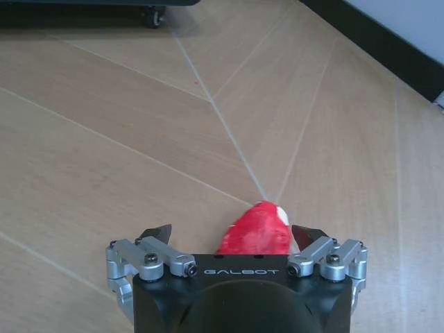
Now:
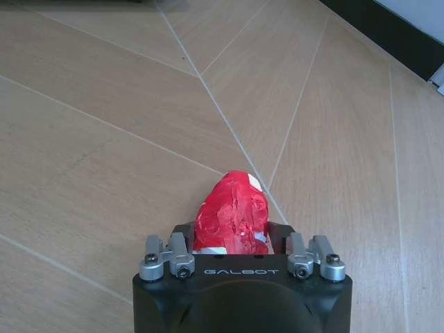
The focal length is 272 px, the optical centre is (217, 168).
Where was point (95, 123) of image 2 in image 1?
[115, 147]
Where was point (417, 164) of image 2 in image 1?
[420, 187]
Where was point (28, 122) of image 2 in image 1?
[55, 145]
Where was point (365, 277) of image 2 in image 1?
[365, 298]
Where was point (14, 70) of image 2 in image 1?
[43, 96]
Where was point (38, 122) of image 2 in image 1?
[64, 145]
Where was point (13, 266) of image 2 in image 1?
[43, 281]
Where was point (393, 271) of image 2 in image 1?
[393, 293]
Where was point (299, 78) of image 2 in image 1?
[306, 100]
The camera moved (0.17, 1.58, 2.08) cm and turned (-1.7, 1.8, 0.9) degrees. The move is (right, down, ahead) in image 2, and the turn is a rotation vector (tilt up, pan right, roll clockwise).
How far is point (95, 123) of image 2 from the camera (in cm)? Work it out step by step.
Same point in image 1: (115, 147)
Lens distortion: small
Without the rotation = (115, 147) rotated by (1.7, -1.8, -0.9) degrees = (104, 140)
Shift in y = 140 - 123 = 17 px
Pixels from centre = 140 - 168 = -28 px
Depth = (focal length * move down - pixels from centre * move ahead) / shift = (272 * 1.58 - (-28) * 2.08) / 17 = (429.76 - (-58.24)) / 17 = 488 / 17 = 28.7 cm
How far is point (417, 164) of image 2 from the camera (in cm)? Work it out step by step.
Same point in image 1: (420, 187)
Lens distortion: small
Without the rotation = (420, 187) rotated by (1.7, -1.8, -0.9) degrees = (407, 176)
Shift in y = 176 - 164 = 12 px
Pixels from centre = 176 - 168 = 8 px
Depth = (focal length * move down - pixels from centre * move ahead) / shift = (272 * 1.58 - 8 * 2.08) / 12 = (429.76 - 16.64) / 12 = 413.12 / 12 = 34.4 cm
